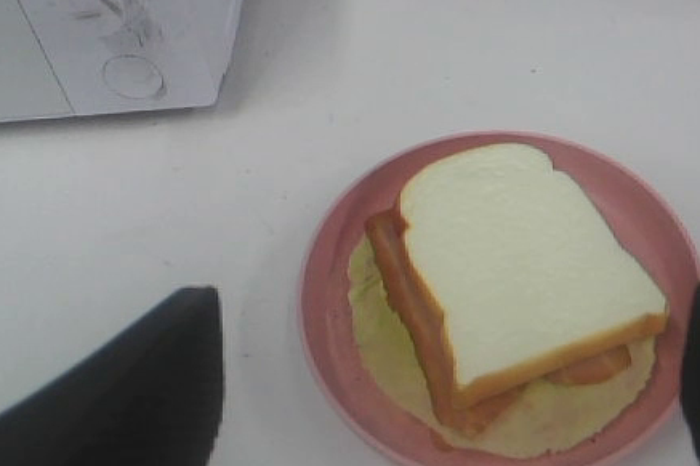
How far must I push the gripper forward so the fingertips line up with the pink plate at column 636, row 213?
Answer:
Something like 30.2 cm.
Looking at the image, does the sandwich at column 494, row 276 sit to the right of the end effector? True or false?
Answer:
True
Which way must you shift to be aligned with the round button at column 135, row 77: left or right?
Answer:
Left, judging by the image.
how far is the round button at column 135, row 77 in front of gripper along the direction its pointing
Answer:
39.3 cm in the pointing direction.
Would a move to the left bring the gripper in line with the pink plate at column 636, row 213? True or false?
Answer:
False
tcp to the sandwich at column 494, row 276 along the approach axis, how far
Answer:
Around 23.3 cm forward.
